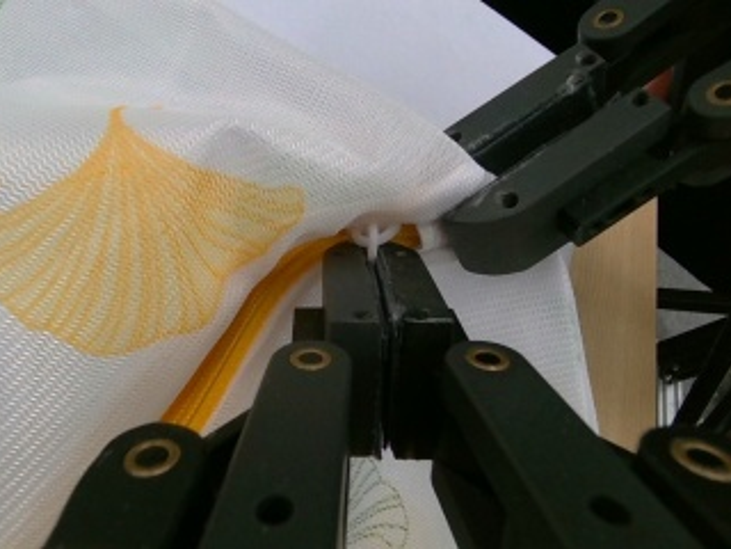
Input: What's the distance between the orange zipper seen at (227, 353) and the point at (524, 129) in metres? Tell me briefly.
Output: roughly 0.110 meters
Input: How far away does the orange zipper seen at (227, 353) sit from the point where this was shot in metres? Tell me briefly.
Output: Approximately 0.113 meters.
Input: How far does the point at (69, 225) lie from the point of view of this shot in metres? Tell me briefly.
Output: 0.093 meters or so.
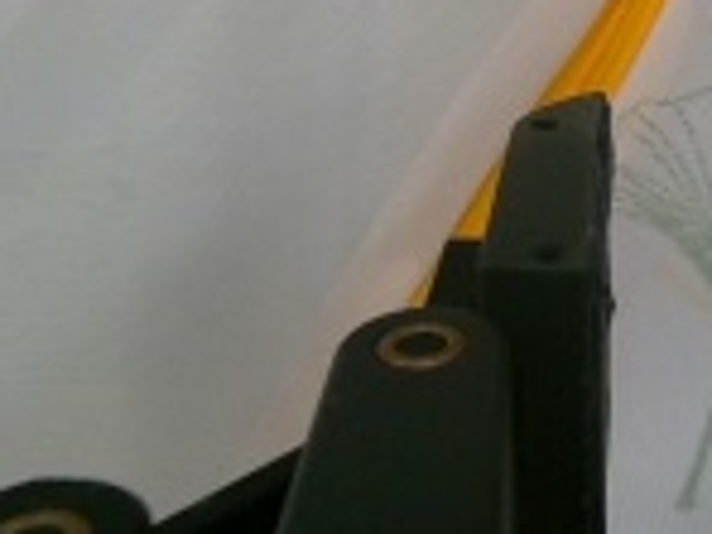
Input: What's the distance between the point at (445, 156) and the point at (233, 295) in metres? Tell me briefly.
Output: roughly 0.038 meters
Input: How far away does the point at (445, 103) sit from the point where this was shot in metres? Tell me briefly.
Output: Approximately 0.170 meters.
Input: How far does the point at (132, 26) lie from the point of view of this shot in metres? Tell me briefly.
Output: 0.176 meters or so.
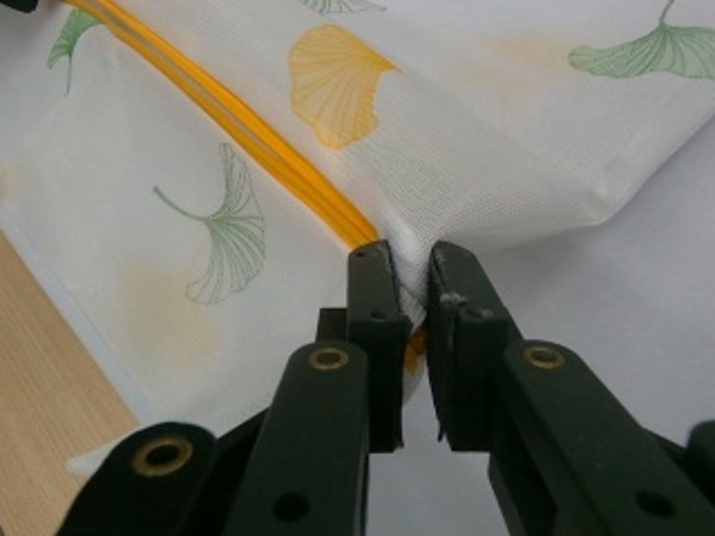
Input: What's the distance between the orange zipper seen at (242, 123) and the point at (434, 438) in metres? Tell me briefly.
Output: roughly 0.121 meters
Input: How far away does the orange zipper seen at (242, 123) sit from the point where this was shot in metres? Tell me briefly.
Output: Approximately 0.168 meters.
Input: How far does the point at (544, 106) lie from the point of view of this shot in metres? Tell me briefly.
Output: 0.176 meters or so.
